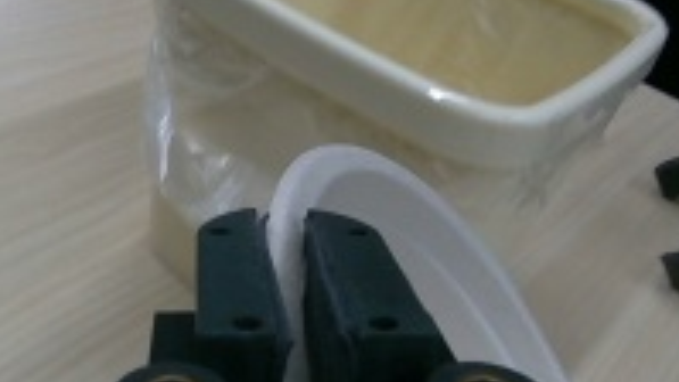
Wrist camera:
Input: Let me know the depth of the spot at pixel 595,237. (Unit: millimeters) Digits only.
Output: 462
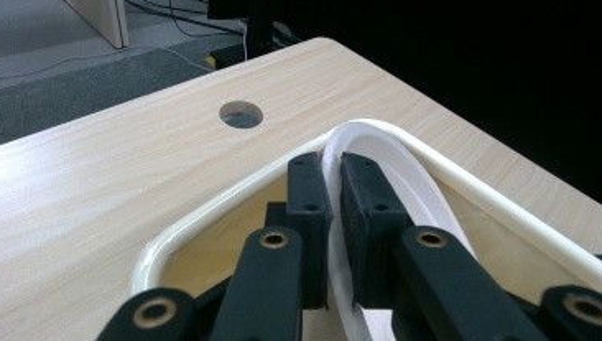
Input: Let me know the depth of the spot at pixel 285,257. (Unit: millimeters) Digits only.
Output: 66
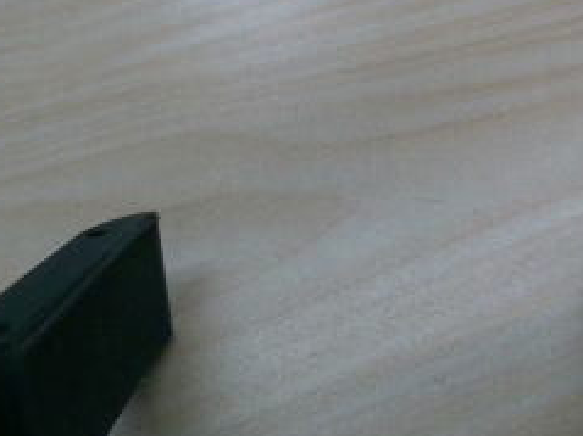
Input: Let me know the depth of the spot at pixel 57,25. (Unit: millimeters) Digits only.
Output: 139
